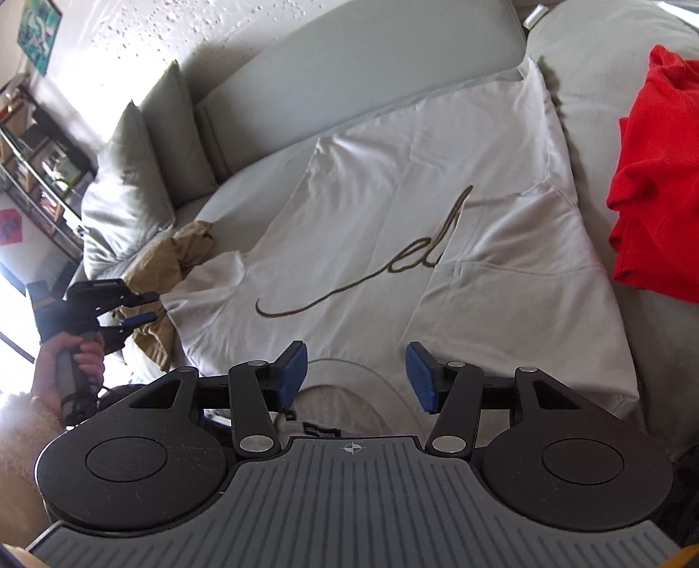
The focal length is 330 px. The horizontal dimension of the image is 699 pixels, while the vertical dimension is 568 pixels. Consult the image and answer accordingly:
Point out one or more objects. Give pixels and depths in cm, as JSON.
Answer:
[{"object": "sofa", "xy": [350, 78], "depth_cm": 58.2}, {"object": "white shirt", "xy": [371, 226], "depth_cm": 33.5}]

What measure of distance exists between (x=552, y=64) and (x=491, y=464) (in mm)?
498

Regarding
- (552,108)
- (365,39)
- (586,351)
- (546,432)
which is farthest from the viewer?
(365,39)

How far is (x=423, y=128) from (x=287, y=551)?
18.82 inches

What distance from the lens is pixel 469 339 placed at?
0.624ft

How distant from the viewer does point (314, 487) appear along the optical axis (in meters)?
0.047

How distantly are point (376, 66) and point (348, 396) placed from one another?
603 millimetres

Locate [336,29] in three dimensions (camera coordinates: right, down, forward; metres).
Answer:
(-0.046, -0.516, 0.526)

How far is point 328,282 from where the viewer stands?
0.306 meters

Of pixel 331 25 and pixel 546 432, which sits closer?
pixel 546 432

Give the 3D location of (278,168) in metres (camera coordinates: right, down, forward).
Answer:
(-0.163, -0.224, 0.622)

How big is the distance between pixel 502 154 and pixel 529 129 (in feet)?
0.194

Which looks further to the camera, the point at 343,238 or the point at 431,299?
the point at 343,238

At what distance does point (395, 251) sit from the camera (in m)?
0.289

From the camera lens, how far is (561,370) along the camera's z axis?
0.148 metres

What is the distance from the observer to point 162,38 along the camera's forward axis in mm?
686

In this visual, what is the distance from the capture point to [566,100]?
0.279m

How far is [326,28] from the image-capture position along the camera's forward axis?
0.533 metres
